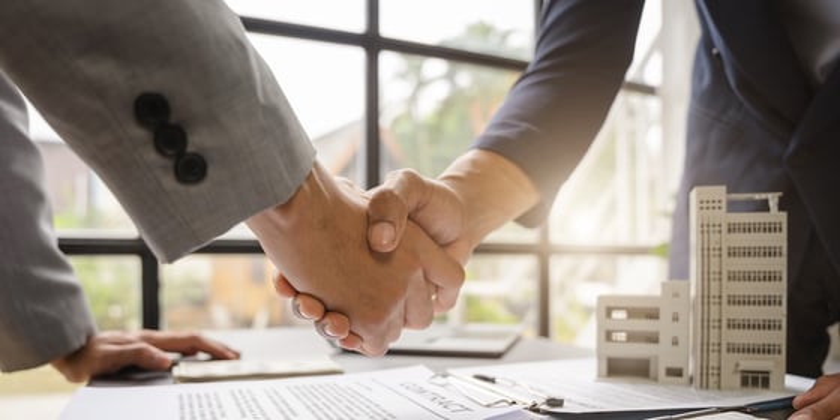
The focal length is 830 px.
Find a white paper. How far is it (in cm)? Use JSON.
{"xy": [611, 389], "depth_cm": 69.5}
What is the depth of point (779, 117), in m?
0.82
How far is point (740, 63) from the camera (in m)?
0.82
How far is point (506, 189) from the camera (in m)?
0.88
